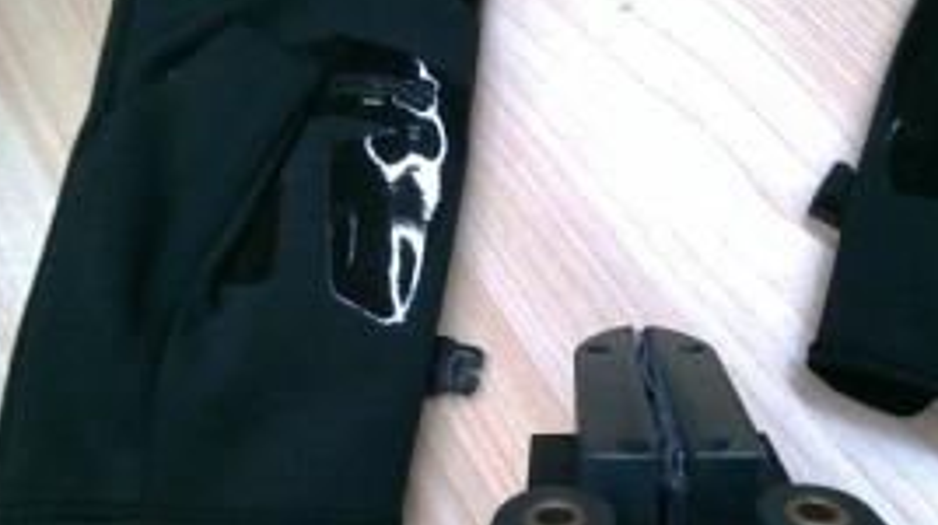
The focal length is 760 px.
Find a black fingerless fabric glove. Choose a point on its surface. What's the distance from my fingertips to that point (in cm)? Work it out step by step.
Where the fingertips would meet: pixel (632, 379), depth: about 11.2 cm
Black fingerless fabric glove: pixel (225, 355), depth: about 16.3 cm
Ahead = object depth - fingertip depth = 16.3 - 11.2 = 5.1 cm
Right of the fingertips: about -8.3 cm
Down from the fingertips: about -0.2 cm
Straight-line distance = sqrt(ahead^2 + right^2 + down^2) = sqrt(5.1^2 + (-8.3)^2 + (-0.2)^2) = 9.7 cm
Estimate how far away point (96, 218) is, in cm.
17.5
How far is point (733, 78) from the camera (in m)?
0.20
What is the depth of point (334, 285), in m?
0.17
